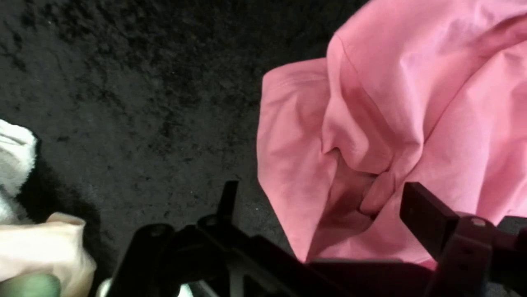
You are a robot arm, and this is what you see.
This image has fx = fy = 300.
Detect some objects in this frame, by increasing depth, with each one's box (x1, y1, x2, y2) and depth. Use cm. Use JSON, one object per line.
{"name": "pink cloth", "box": [257, 0, 527, 263], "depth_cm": 18.8}
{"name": "white cloth", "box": [0, 120, 96, 297], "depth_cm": 22.9}

